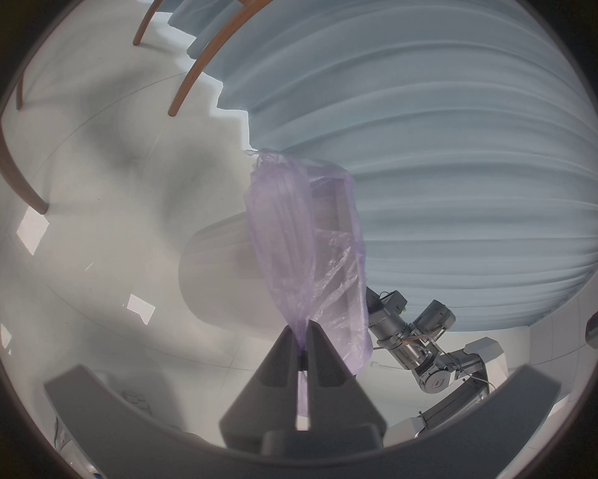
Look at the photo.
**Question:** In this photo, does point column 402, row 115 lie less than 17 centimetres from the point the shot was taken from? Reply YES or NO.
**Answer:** NO

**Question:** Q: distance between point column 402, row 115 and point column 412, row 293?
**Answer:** about 1164 millimetres

